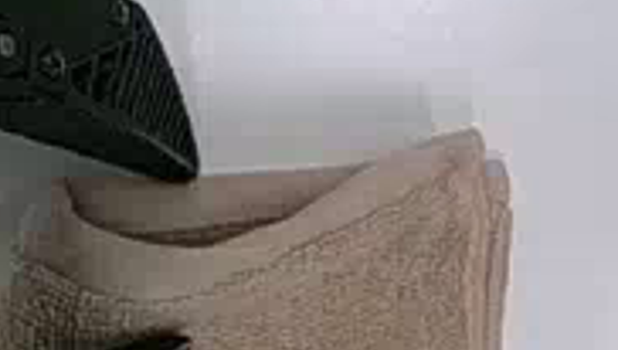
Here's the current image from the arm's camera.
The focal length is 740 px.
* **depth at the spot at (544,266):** 0.294m
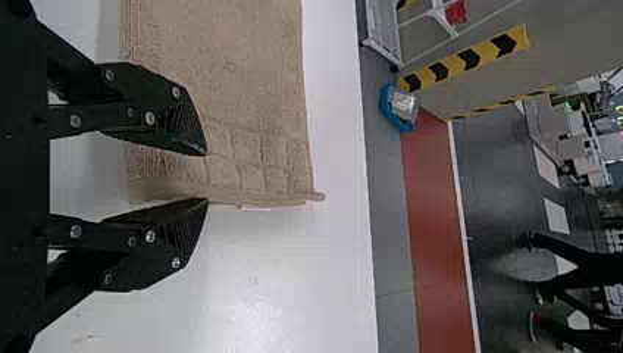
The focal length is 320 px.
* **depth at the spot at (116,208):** 0.200m
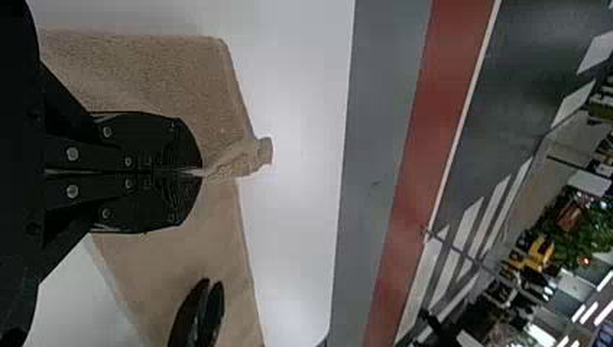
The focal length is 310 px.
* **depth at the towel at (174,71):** 0.318m
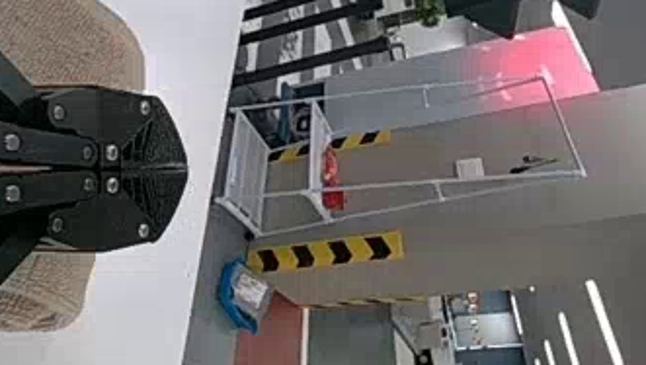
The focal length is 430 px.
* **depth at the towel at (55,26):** 0.211m
